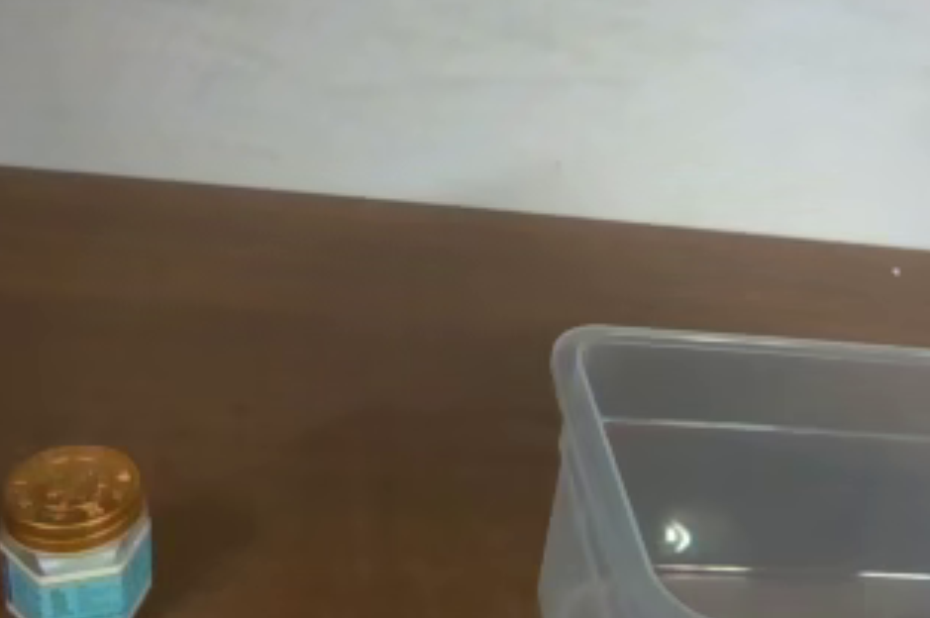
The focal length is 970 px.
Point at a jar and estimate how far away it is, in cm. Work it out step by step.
Pixel: (75, 533)
Edges: (2, 552), (149, 536)
Apparent span = sqrt((149 - 2)**2 + (552 - 536)**2) = 148 px
Actual span ~ 4.1 cm
Distance = focal length * actual span / apparent span = 970 * 4.1 / 148 = 26.9 cm
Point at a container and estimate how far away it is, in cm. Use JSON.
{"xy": [812, 488], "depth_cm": 35.0}
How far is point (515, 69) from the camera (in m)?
0.600
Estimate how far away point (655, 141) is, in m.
0.632
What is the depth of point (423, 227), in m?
0.605
